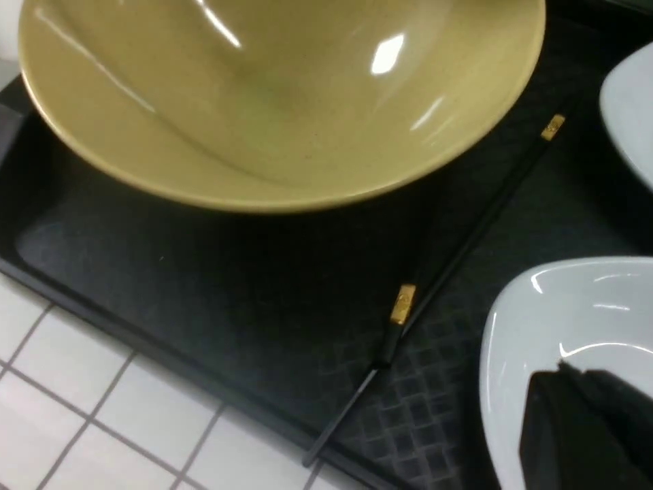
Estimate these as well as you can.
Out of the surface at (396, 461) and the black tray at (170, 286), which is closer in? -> The surface at (396, 461)
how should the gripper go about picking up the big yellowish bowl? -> grip it gently by the rim and keep it level, since its glossy surface could be slippery.
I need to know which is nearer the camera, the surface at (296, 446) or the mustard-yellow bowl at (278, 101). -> The surface at (296, 446)
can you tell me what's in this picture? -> a shiny mustard-yellow bowl, black chopsticks with gold bands and two white dishes sit on a black textured tray over white tiles.
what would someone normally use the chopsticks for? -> picking up food
